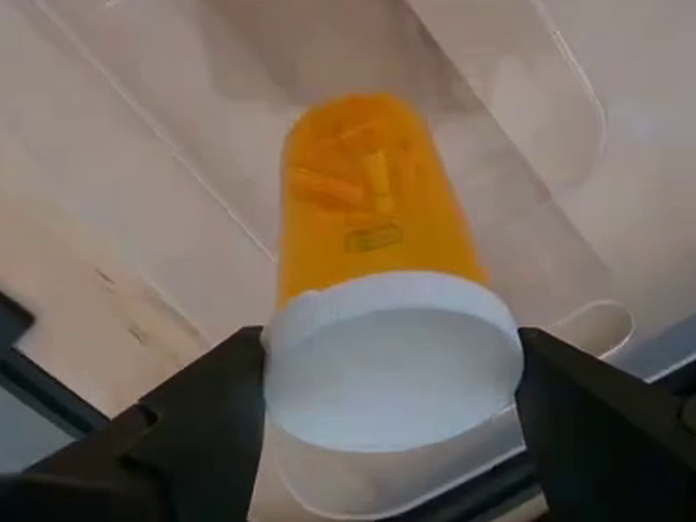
Query: how wide would u say the white cap at (395, 361) is
[A] 3 centimeters
[B] 4 centimeters
Result: [B]
